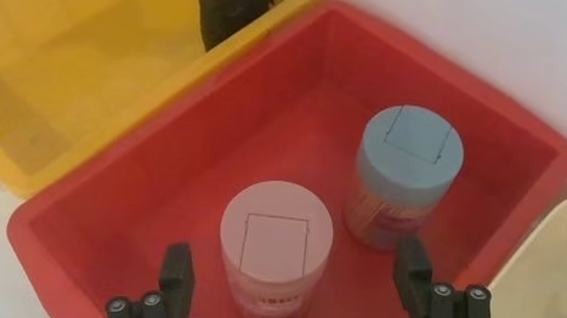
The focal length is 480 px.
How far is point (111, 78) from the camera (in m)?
0.364
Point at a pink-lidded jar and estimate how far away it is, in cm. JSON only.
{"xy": [276, 226], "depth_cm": 20.8}
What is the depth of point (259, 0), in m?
0.310
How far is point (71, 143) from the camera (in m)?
0.330
